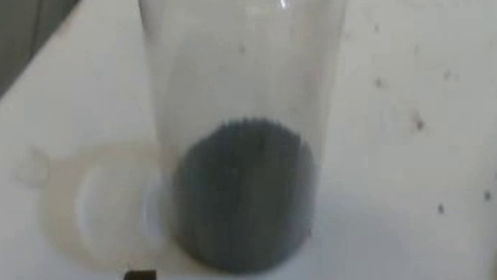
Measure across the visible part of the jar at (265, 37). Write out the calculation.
Physical size ≈ 5.9 cm
Edge pixels: (143, 37), (340, 37)
Size in the image = 340 - 143 = 197 px
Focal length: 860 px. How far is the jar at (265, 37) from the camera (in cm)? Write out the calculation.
Distance = focal length × physical size / size in the image = 860 × 5.9 / 197 = 25.8 cm
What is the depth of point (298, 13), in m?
0.234
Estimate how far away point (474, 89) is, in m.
0.411
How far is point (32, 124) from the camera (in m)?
0.422
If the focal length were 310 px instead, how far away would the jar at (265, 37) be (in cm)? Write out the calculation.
Distance = focal length × physical size / size in the image = 310 × 5.9 / 197 = 9.3 cm
